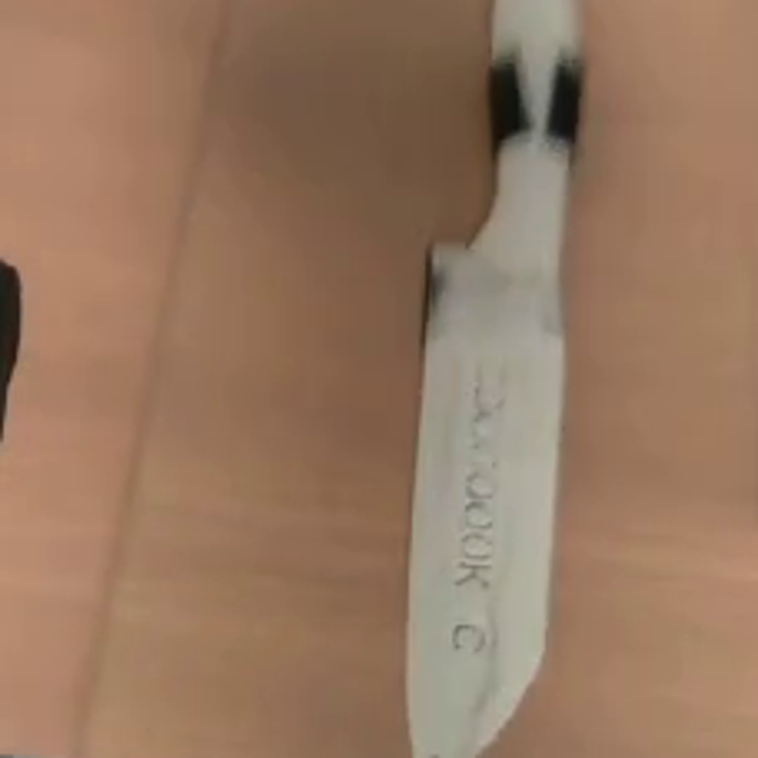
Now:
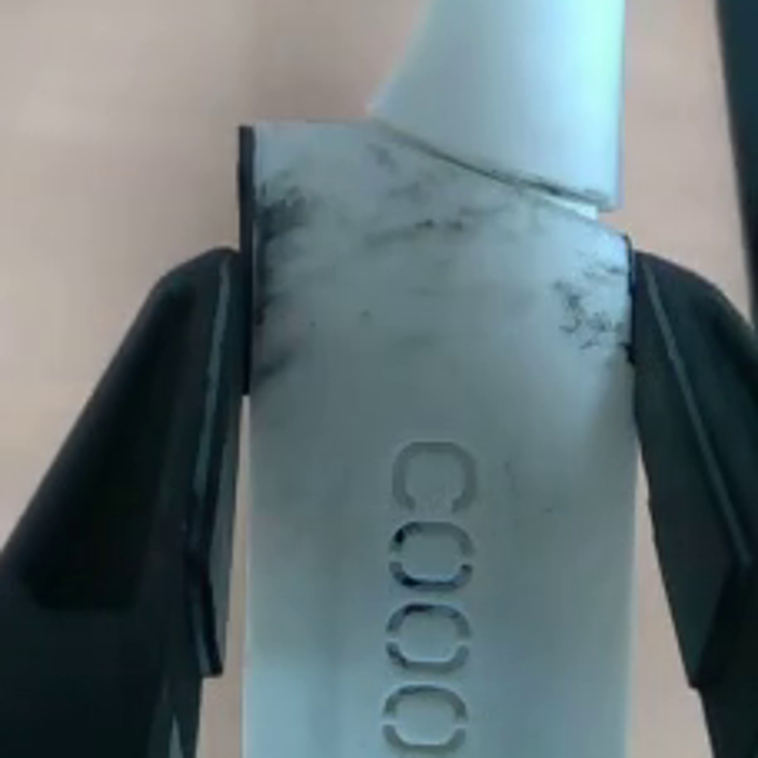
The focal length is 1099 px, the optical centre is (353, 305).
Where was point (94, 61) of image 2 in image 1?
out of view
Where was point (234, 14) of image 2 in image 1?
out of view
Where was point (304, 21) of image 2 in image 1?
out of view
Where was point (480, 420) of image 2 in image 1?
out of view
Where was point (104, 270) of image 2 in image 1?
out of view
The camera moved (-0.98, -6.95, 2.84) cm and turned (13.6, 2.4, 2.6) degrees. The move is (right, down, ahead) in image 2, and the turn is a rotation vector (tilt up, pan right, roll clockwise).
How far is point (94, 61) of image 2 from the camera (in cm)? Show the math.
Match in image 1: out of view, so can't triangulate
Depth by eye ≈ 48.9 cm
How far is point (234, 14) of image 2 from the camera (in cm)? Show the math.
Match in image 1: out of view, so can't triangulate
Depth by eye ≈ 50.0 cm
